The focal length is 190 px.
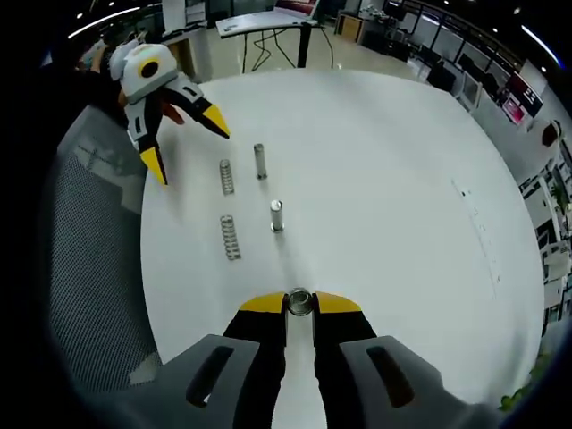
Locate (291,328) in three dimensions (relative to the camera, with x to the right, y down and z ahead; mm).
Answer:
(-2, 128, 179)

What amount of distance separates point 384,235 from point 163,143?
0.416m

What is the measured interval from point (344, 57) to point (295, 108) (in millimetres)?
3017

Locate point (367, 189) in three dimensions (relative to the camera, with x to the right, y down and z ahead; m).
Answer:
(0.110, -0.033, 0.265)

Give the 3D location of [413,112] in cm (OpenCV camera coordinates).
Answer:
(33.4, -27.7, 39.6)

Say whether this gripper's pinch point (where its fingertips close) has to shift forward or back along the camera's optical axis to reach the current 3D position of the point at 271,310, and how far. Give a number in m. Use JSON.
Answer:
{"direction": "back", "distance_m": 0.041}

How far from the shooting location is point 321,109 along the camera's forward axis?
1.132 feet

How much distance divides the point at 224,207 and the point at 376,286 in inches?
8.58

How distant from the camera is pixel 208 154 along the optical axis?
27.7cm

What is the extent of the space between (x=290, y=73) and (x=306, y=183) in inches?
14.72

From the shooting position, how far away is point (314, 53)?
212.8 centimetres

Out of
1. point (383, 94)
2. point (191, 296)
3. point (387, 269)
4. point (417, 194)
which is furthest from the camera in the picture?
point (383, 94)

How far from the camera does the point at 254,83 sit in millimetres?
385

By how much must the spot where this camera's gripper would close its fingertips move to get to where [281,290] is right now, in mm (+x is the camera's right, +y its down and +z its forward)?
(-18, 26, 73)

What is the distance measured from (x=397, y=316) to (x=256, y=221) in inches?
8.66

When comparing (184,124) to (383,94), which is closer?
(184,124)

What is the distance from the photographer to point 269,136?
299mm

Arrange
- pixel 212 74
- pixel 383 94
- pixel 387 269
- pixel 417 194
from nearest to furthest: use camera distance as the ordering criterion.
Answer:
pixel 387 269, pixel 417 194, pixel 383 94, pixel 212 74

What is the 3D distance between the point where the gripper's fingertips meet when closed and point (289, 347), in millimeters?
98

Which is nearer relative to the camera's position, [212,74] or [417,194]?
[417,194]

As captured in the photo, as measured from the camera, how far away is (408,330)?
0.176 meters

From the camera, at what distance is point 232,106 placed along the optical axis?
13.24 inches

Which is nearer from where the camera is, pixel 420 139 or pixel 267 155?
pixel 267 155

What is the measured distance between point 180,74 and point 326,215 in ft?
0.921

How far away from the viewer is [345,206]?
9.80 inches

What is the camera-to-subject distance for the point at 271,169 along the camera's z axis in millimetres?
268

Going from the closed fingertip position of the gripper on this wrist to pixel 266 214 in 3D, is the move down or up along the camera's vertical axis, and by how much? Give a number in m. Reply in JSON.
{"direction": "up", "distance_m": 0.059}
